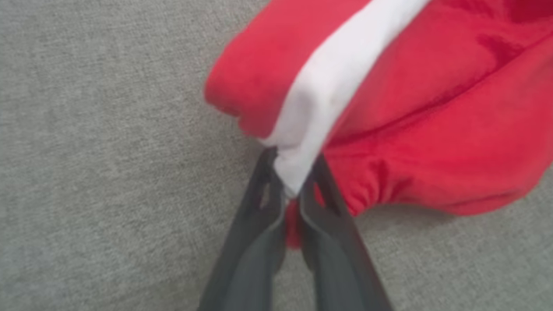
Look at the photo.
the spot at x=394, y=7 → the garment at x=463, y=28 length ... 8.8 cm
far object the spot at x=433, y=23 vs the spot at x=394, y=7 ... the spot at x=433, y=23
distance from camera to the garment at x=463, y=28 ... 15.9 cm
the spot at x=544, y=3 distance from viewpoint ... 15.8 cm
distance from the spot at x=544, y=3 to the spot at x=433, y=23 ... 5.3 cm
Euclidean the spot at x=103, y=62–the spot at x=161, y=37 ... 2.6 cm
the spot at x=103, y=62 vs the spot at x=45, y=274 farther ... the spot at x=103, y=62
